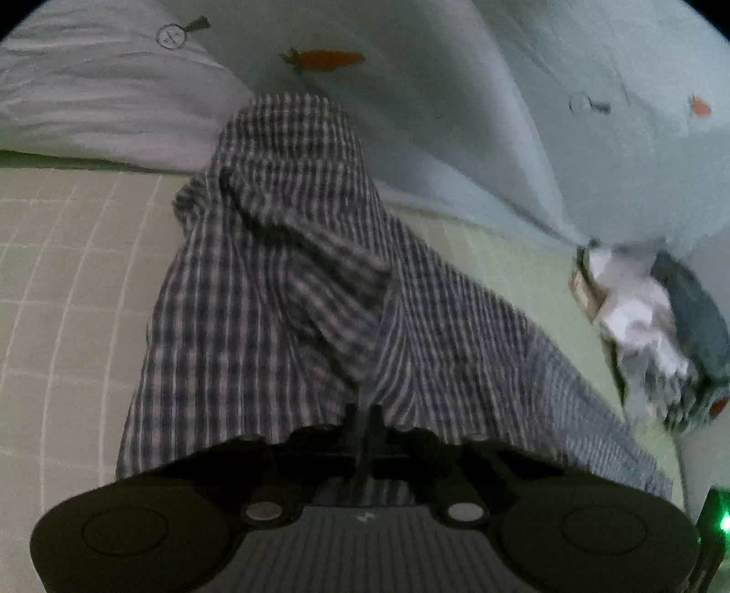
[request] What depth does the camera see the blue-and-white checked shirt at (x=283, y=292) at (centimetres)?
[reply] approximately 20.4 centimetres
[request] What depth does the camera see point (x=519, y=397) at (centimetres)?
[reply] approximately 28.7 centimetres
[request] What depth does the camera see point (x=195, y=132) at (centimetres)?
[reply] approximately 22.5 centimetres
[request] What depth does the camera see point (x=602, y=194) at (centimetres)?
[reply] approximately 36.6 centimetres
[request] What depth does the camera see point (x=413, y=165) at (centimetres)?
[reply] approximately 32.6 centimetres
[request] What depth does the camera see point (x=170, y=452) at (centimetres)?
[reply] approximately 13.7 centimetres
